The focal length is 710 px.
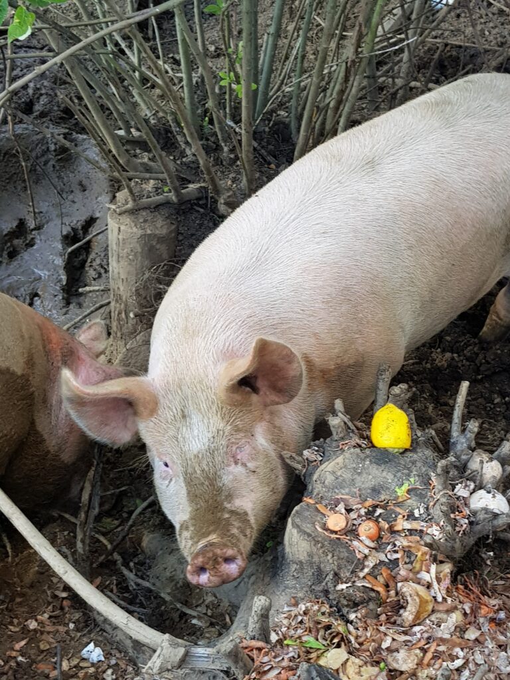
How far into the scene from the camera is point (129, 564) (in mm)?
3102

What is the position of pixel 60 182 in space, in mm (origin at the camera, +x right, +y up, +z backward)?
(-1387, 1118, -5027)

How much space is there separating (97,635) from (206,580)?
763 mm

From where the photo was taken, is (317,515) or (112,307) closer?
(317,515)

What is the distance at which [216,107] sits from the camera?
12.6ft

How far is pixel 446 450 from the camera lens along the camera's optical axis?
334 cm

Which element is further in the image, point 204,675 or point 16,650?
point 16,650

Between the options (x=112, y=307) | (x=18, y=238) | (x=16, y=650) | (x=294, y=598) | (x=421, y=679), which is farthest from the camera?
(x=18, y=238)

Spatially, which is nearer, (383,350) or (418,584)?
(418,584)

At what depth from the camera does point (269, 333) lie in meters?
2.71

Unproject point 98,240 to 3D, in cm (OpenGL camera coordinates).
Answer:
(-105, 67, -476)

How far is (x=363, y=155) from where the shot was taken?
10.3 feet

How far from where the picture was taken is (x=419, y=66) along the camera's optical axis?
5125mm

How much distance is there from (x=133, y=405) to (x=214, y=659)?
910 mm

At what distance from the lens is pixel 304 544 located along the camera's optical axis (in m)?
2.23

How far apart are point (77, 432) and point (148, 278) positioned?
1.13 meters

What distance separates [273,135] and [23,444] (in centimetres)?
261

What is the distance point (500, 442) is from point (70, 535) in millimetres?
2127

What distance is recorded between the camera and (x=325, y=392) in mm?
2852

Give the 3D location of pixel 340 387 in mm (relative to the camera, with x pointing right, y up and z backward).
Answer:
(351, -195, -2902)

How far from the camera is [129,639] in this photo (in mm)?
2633

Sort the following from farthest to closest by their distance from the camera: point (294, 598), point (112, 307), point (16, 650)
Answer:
point (112, 307), point (16, 650), point (294, 598)

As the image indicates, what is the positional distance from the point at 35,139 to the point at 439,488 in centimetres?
399
